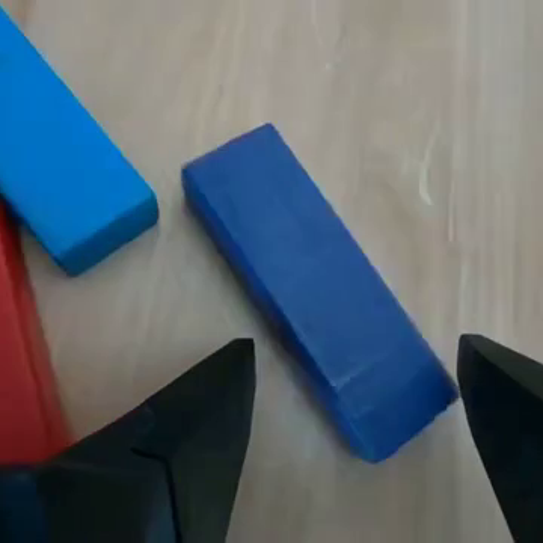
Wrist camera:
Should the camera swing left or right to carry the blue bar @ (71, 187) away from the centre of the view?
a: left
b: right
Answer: b
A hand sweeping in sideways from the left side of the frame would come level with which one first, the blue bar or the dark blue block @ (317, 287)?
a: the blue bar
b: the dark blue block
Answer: a
